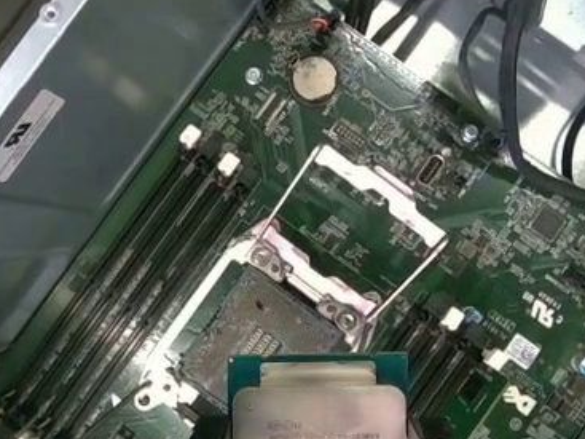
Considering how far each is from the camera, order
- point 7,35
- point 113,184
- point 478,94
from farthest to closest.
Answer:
point 478,94 → point 113,184 → point 7,35

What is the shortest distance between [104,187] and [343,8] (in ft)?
0.464

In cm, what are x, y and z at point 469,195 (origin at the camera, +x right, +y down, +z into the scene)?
(7.9, -1.1, 28.5)

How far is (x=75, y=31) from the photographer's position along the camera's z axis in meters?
0.143

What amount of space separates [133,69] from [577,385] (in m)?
0.226

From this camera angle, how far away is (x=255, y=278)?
28.0 cm

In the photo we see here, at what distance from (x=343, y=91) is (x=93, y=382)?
0.171 metres

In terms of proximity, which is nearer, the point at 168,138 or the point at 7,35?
the point at 7,35

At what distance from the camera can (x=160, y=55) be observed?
0.226m

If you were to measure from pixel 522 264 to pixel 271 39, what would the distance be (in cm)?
15.2

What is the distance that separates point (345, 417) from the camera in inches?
6.16

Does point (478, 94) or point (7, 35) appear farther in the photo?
point (478, 94)

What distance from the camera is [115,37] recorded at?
0.184m

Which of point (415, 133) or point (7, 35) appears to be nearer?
point (7, 35)

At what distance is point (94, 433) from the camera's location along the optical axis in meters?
0.282

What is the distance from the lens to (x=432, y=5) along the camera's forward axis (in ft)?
0.991

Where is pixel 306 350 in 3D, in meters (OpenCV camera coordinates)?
(0.006, 0.057, 0.280)

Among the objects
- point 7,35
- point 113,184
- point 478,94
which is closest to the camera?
point 7,35

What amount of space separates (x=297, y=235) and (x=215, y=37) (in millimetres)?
93

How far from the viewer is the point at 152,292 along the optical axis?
0.282 metres

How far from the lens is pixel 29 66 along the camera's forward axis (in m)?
0.138

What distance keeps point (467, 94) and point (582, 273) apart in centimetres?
9.6

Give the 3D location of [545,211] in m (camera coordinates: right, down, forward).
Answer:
(0.113, -0.004, 0.284)
